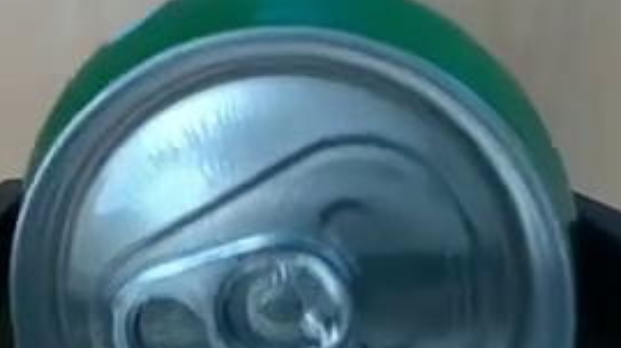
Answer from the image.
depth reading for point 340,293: 8.1 cm
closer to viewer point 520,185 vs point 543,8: Point 520,185
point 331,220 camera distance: 8.0 cm
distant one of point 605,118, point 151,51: Point 605,118
